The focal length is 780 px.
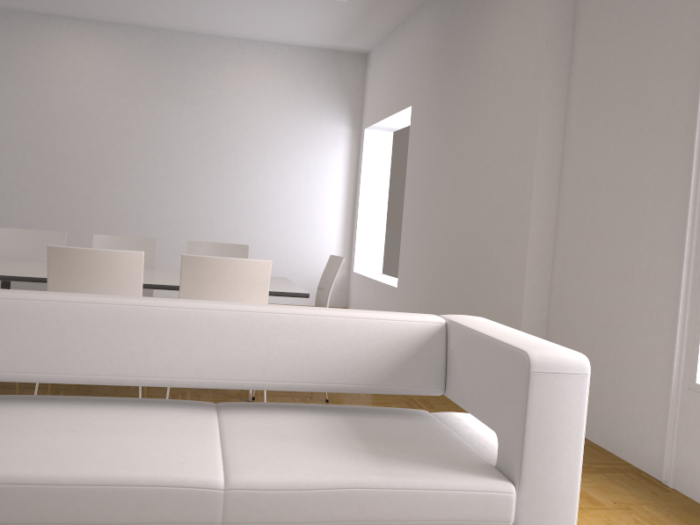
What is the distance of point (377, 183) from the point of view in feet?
34.7

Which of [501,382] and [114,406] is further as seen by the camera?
[114,406]

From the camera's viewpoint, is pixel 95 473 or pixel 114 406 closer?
pixel 95 473

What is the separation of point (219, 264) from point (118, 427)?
1.94m

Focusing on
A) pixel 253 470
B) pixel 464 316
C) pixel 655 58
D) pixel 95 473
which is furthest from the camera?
pixel 655 58

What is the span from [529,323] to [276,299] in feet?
19.3

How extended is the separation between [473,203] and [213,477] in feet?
15.2

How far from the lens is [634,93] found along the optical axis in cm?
432

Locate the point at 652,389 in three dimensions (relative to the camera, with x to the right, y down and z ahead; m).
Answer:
(1.55, 0.65, 3.97)

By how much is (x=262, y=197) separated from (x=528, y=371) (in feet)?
28.6

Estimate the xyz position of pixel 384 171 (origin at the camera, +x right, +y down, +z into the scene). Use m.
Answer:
(0.47, -1.24, 10.58)

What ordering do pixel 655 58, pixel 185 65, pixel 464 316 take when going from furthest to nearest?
pixel 185 65
pixel 655 58
pixel 464 316

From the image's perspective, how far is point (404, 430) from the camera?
2.42 metres

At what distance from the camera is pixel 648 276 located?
13.4 feet

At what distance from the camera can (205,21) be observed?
9.57 m

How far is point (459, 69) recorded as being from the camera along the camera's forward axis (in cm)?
675

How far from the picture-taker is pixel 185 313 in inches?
97.0

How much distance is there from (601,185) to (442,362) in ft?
8.04

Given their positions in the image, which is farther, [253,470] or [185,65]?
[185,65]

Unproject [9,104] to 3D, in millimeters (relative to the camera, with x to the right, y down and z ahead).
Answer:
(-4285, -1992, 9820)

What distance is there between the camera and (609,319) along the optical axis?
442 cm

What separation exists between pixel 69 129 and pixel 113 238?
4638 mm

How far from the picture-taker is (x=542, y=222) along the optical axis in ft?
16.9
